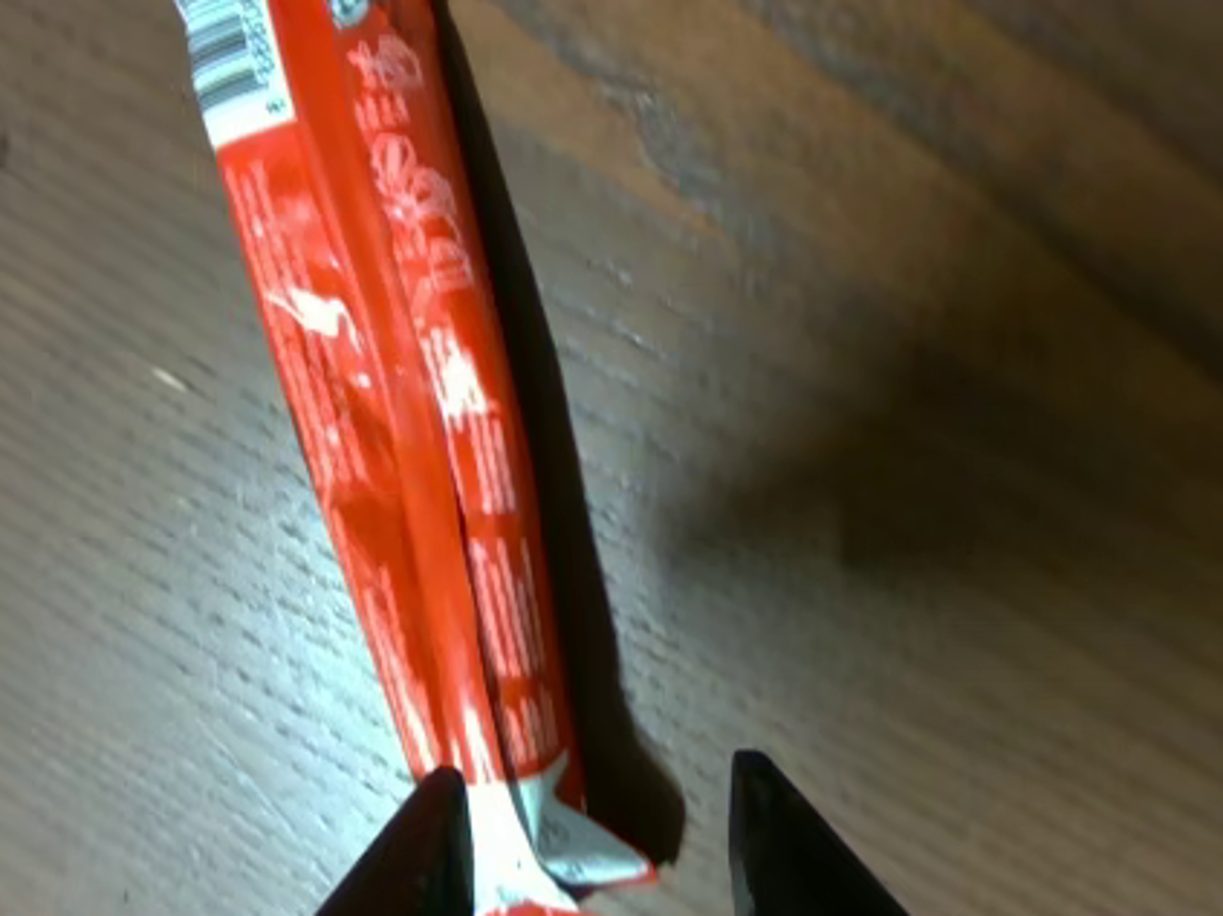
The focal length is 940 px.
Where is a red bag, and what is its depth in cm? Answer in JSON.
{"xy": [319, 88], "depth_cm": 10.9}
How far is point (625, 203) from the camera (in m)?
0.11
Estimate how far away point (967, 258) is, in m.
0.11
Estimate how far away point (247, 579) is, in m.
0.14
